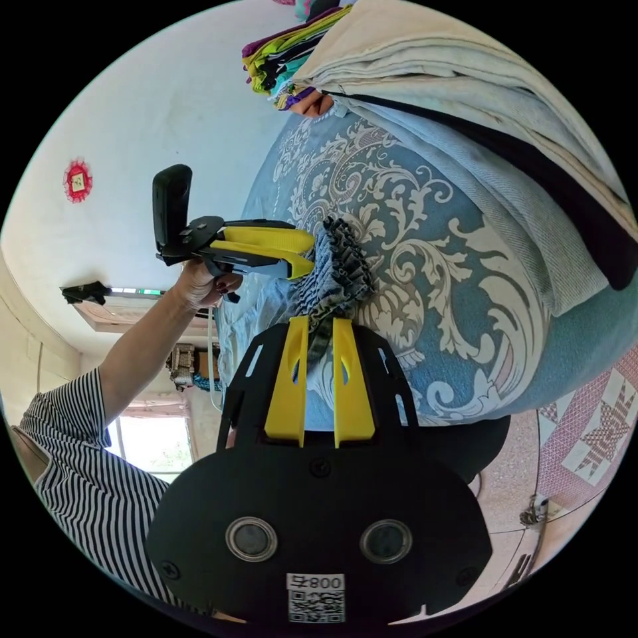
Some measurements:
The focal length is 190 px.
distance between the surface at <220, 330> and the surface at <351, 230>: 157.5 cm.
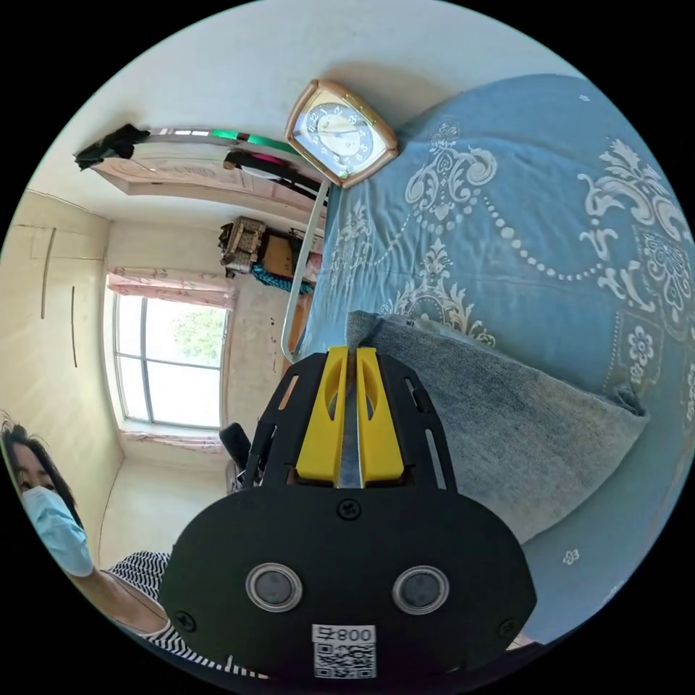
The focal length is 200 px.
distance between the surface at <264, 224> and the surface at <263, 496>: 246.5 cm.
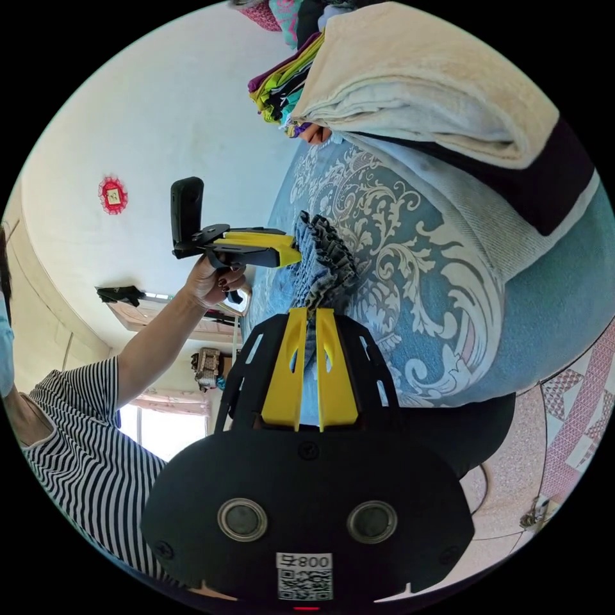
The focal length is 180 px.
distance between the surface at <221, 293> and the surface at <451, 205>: 29.8 cm.
